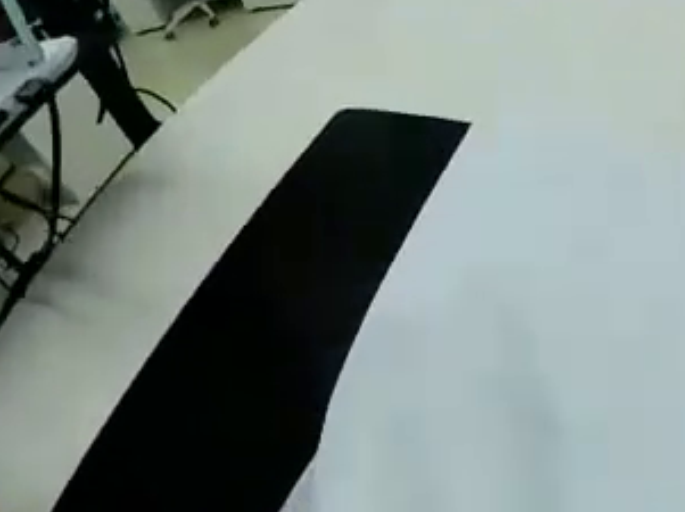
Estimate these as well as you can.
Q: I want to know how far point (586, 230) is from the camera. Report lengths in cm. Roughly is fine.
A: Depth: 21 centimetres.
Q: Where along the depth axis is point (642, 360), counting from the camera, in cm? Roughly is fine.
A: It's roughly 16 centimetres from the lens.
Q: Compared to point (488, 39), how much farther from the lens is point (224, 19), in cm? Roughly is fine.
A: It's 225 centimetres farther away.
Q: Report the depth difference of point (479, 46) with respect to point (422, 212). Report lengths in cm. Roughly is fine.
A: Around 11 centimetres deeper.
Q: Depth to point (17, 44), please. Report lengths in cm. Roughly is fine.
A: Roughly 21 centimetres.
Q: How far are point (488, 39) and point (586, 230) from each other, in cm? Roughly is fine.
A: Roughly 22 centimetres in a straight line.
